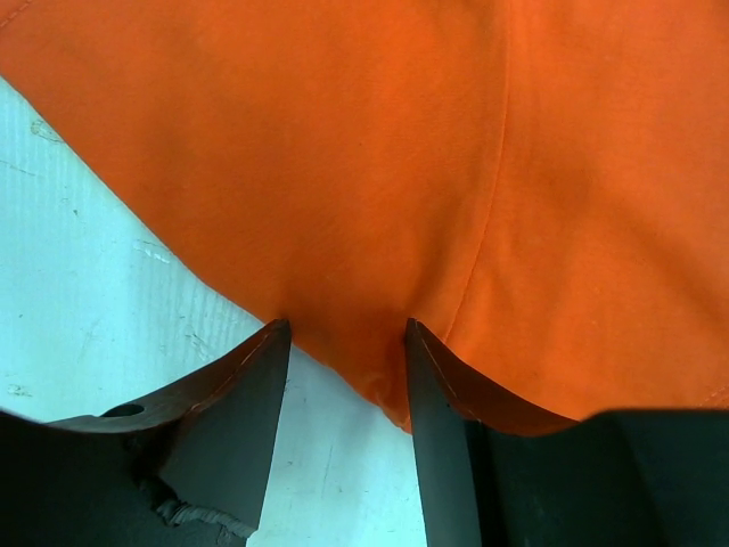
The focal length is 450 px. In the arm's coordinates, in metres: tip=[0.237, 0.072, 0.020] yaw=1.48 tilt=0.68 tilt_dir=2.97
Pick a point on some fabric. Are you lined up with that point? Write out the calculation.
Fabric: pixel (497, 171)
Where the gripper would land if lowered straight down: (345, 323)
Gap right in the picture ≈ 0.050 m
Gap up in the picture ≈ 0.052 m
Picture right, in the arm's axes = (cos(yaw), sin(yaw)) = (cos(1.48), sin(1.48)) = (0.091, 0.996)
Picture up, in the arm's axes = (-sin(yaw), cos(yaw)) = (-0.996, 0.091)
Move = gap right * picture right + gap up * picture up = 0.050 * (0.091, 0.996) + 0.052 * (-0.996, 0.091) = (-0.047, 0.055) m
New position = tip + move = (0.237, 0.072) + (-0.047, 0.055) = (0.190, 0.127) m
Length of the move = sqrt((-0.047)^2 + 0.055^2) = 0.072 m
Lined up (within 0.02 m)? 0.072 >= 0.02, so no
